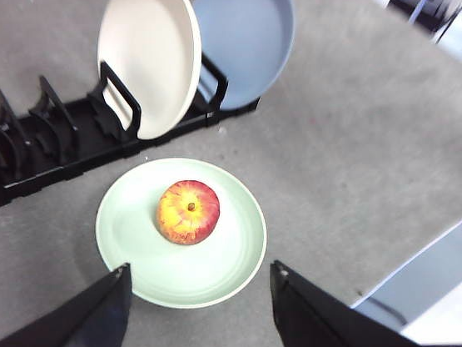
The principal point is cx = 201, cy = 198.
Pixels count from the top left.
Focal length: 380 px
> Please determine the vector pointing from the gripper's fingertips to the apple, with components in millimetres along the camera axes (x right, y down, z forward).
(-13, -19, 271)
